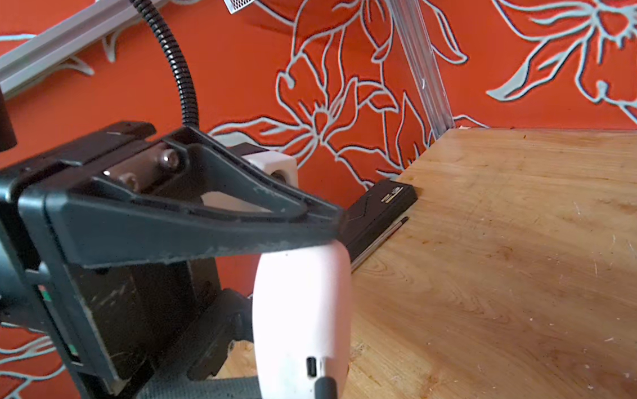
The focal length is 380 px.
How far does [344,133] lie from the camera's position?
28.40 inches

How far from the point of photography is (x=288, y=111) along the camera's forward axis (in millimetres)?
659

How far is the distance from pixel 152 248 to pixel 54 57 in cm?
48.1

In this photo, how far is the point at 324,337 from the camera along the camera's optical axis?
0.11 meters

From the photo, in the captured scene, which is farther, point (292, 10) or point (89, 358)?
point (292, 10)

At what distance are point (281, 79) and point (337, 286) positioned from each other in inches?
22.57

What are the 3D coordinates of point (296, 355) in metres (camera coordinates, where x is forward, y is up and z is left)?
(0.109, -0.043, 0.006)

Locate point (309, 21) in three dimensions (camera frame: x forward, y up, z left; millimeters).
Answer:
(656, 271, 14)

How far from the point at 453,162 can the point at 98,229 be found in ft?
2.12

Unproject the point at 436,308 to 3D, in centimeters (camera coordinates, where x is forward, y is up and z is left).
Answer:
(43.3, -12.0, -14.0)

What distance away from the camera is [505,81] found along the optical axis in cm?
65.9

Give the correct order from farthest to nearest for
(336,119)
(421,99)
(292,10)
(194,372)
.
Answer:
(421,99), (336,119), (292,10), (194,372)

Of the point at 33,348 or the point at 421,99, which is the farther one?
the point at 421,99

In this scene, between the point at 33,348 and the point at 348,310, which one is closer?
the point at 348,310

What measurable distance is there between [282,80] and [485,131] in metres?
0.38

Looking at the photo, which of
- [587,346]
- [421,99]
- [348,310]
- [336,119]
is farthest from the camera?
[421,99]

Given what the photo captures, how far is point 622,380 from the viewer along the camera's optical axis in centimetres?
28.4

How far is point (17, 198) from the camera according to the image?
11.3 cm

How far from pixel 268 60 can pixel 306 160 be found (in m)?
0.17

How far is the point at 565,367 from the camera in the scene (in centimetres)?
31.2

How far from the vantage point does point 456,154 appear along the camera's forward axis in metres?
0.69

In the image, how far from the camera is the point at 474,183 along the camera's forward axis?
1.956 ft

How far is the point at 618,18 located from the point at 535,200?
23.1 centimetres
